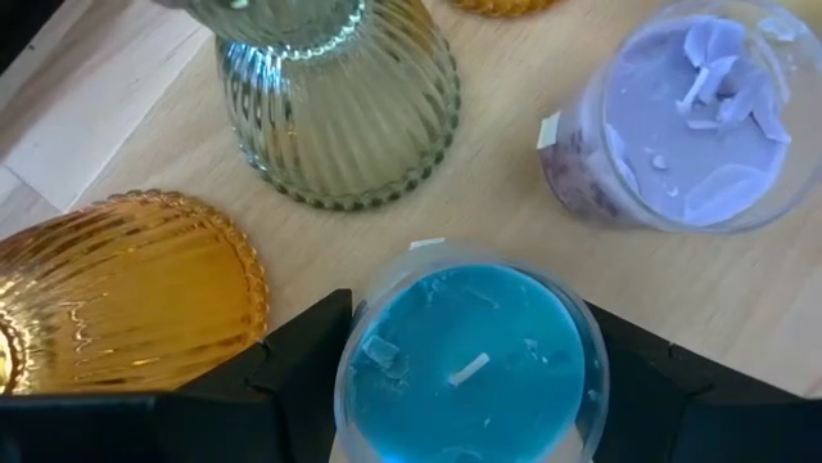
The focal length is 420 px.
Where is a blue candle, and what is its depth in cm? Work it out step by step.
Position in the image: (465, 360)
Edges: (343, 352), (605, 352)
Size in pixels = 605 - 343 = 262 px
Real size ≈ 5.0 cm
Distance from the camera = focal length · real size / size in pixels = 420 · 5.0 / 262 = 8.0 cm
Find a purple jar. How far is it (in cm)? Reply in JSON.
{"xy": [689, 116], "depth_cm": 10.1}
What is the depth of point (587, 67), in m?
0.143
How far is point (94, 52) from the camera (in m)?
0.179
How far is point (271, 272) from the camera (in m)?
0.141
